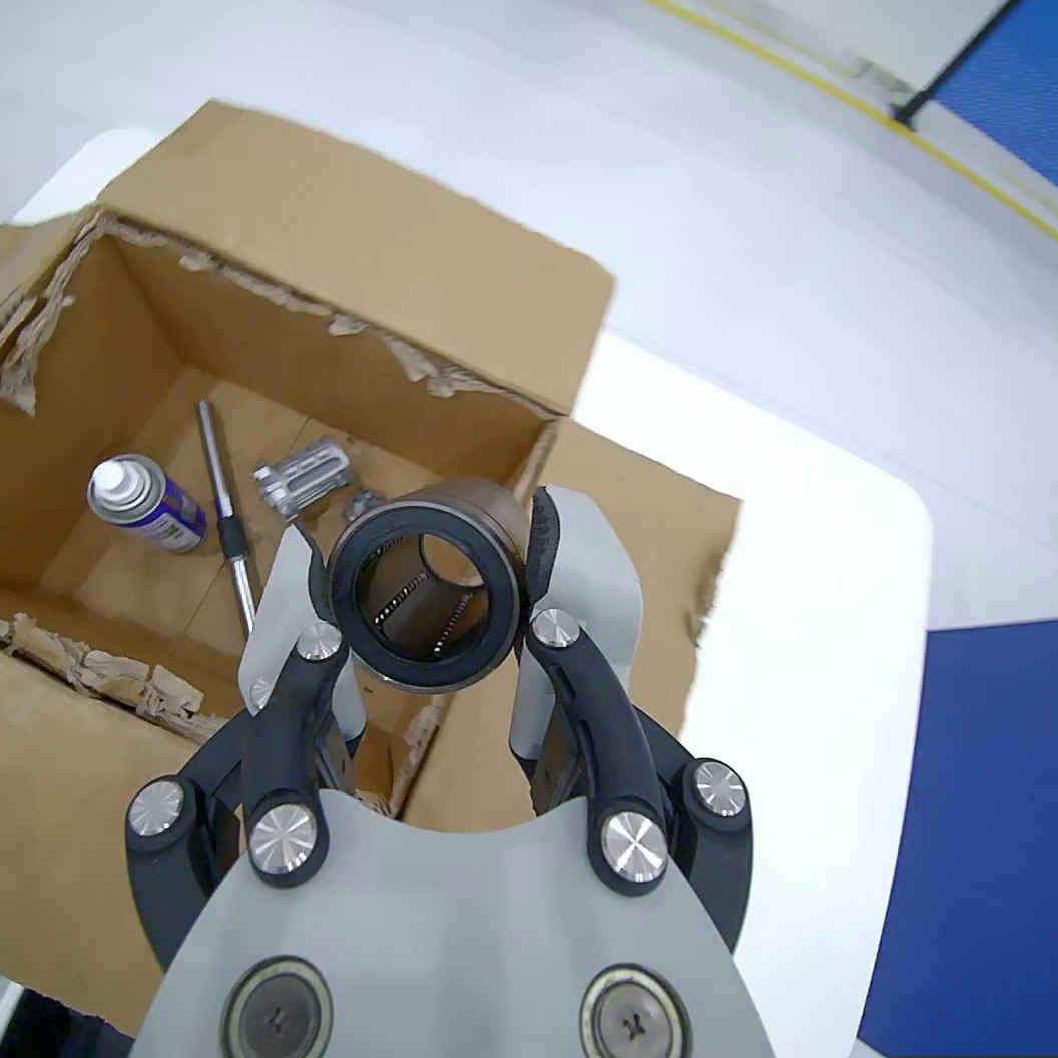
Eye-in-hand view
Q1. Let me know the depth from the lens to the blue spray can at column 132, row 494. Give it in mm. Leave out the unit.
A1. 266

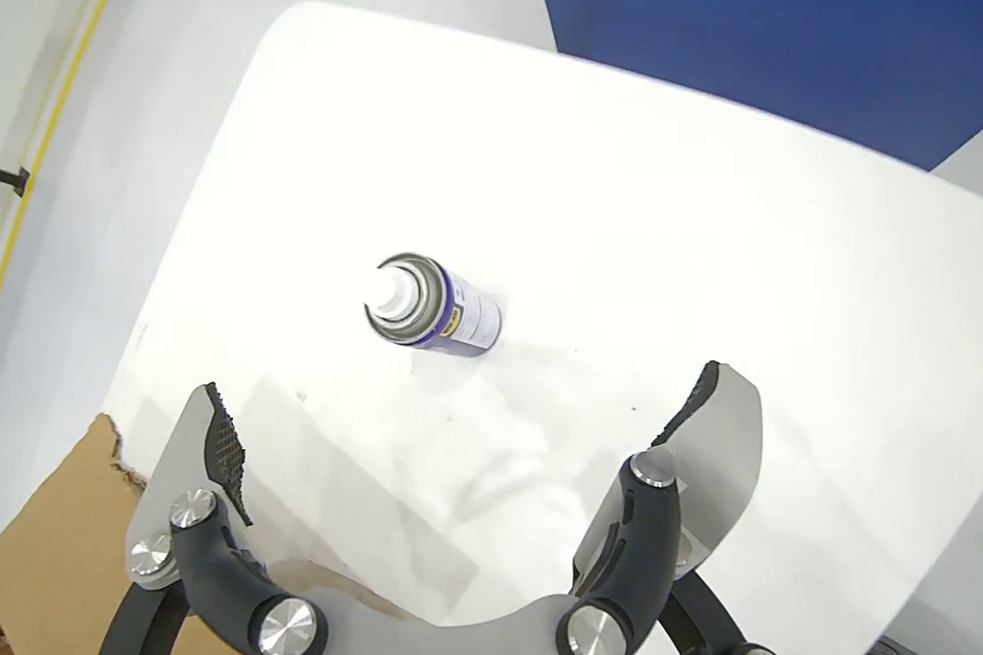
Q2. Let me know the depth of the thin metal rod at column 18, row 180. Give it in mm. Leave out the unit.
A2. 2011

